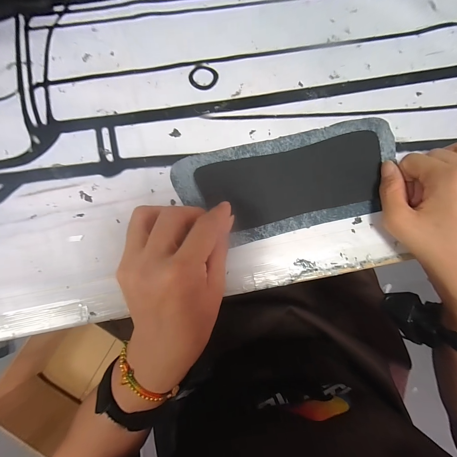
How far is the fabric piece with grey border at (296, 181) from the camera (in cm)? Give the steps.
Edges: (176, 195), (396, 147)
Real size: about 22.4 cm
Size in pixels = sqrt((396 - 176)^2 + (195 - 147)^2) = 225 px
Focal length: about 230 px
Distance = focal length * real size / size in pixels = 230 * 22.4 / 225 = 22.9 cm
